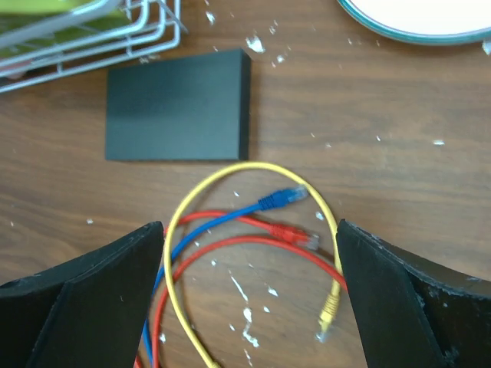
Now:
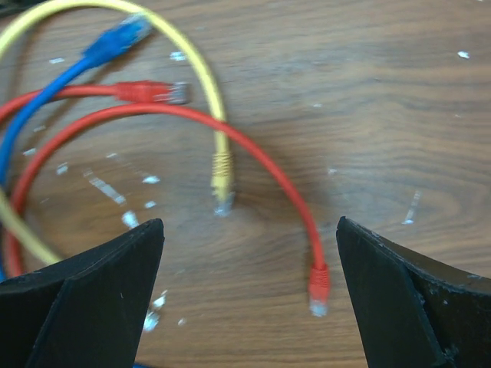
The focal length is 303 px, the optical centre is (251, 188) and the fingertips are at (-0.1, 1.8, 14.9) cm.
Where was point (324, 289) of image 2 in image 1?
out of view
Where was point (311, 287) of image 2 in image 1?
out of view
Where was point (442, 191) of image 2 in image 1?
out of view
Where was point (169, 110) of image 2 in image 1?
[303, 254]
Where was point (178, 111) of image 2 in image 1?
[309, 256]
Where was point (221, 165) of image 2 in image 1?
[330, 306]
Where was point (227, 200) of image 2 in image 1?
[327, 331]
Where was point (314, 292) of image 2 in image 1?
out of view
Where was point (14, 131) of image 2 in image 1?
[199, 231]
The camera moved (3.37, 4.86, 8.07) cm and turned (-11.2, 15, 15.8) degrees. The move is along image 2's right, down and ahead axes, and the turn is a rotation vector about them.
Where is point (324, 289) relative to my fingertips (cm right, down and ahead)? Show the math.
In image 1: out of view, so can't triangulate
Estimated depth ≈ 20.8 cm
Right of the camera = (x - centre x) × depth / focal length = (324 - 251) × 20.8 / 303 = 5.0 cm
Down from the camera = (y - centre y) × depth / focal length = (289 - 188) × 20.8 / 303 = 6.9 cm
Offset = (right, down, depth) - fingertips = (5.0, 6.9, 20.8) - (-0.1, 1.8, 14.9) = (5.1, 5.1, 5.9) cm
Would closing now pinch that exact spot? no
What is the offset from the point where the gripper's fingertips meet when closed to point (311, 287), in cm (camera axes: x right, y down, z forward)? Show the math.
In image 1: out of view, so can't triangulate
Estimated depth ≈ 21.0 cm
Right of the camera = (x - centre x) × depth / focal length = (311 - 251) × 21.0 / 303 = 4.2 cm
Down from the camera = (y - centre y) × depth / focal length = (287 - 188) × 21.0 / 303 = 6.9 cm
Offset = (right, down, depth) - fingertips = (4.2, 6.9, 21.0) - (-0.1, 1.8, 14.9) = (4.3, 5.1, 6.1) cm
Would closing now pinch that exact spot? no
